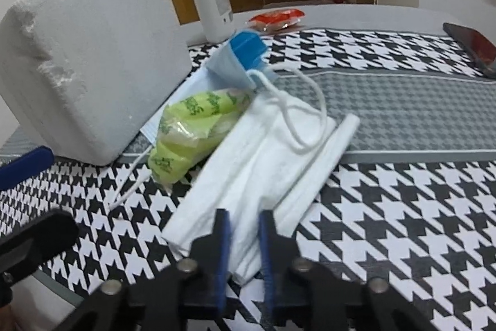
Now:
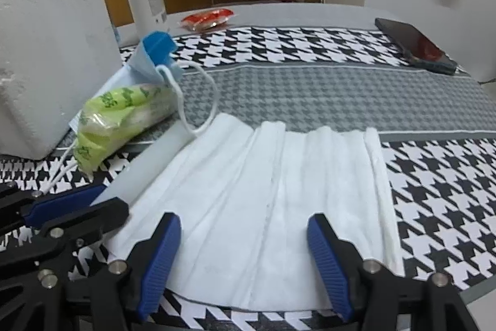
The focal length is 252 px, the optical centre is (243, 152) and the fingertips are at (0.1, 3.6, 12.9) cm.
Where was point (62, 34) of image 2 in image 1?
[127, 31]
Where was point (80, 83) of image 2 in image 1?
[146, 84]
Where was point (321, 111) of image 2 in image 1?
[414, 126]
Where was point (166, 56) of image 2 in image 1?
[256, 59]
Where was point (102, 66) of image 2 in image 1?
[168, 66]
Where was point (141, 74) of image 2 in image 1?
[221, 77]
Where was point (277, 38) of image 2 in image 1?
[354, 42]
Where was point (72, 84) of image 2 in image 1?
[137, 85]
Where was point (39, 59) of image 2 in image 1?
[102, 58]
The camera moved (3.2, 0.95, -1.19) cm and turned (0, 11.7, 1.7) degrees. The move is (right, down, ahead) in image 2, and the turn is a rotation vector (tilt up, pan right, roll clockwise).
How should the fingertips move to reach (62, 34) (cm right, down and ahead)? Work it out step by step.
Match in image 1: (127, 31)
Lens distortion: too large to triangulate
Depth ≈ 17.5 cm
Right of the camera ≈ -17.5 cm
Down from the camera ≈ -11.4 cm
From the fingertips = (right, down, depth) - fingertips = (-17.5, -11.4, 17.5) - (0.1, 3.6, 12.9) = (-17.6, -15.0, 4.6) cm
Between the fingers? no
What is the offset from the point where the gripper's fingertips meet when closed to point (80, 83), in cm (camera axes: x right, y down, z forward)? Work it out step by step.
Match in image 1: (146, 84)
Lens distortion: too large to triangulate
Depth ≈ 21.6 cm
Right of the camera ≈ -17.1 cm
Down from the camera ≈ -7.2 cm
From the fingertips = (right, down, depth) - fingertips = (-17.1, -7.2, 21.6) - (0.1, 3.6, 12.9) = (-17.2, -10.8, 8.7) cm
Between the fingers? no
